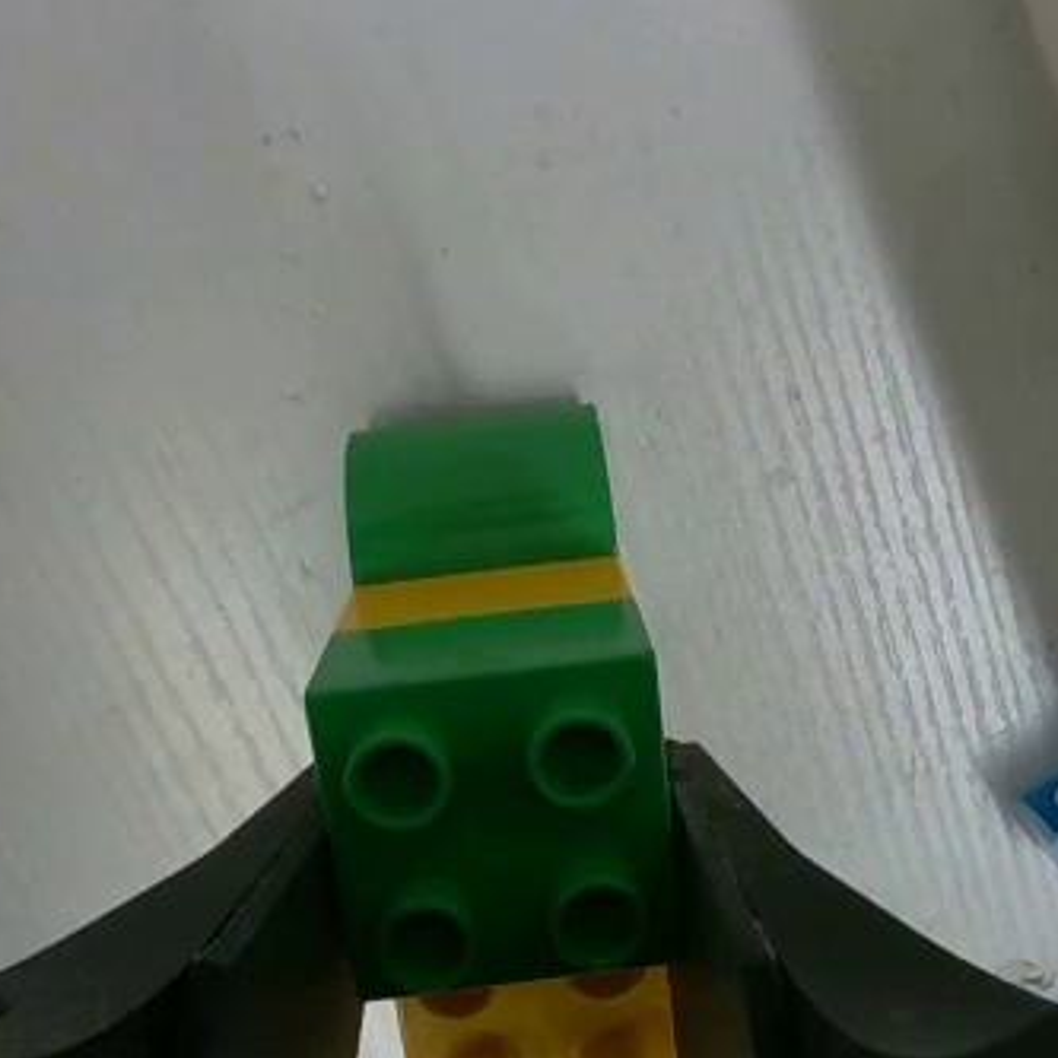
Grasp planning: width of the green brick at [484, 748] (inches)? 1.2 inches wide.
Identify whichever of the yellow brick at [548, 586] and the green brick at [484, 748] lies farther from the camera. It would be the yellow brick.
